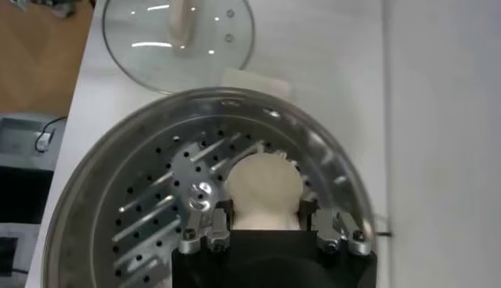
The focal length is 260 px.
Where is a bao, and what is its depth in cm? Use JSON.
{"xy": [263, 190], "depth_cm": 22.9}
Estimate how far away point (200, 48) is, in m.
0.506
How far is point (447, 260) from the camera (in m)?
0.377
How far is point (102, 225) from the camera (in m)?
0.276
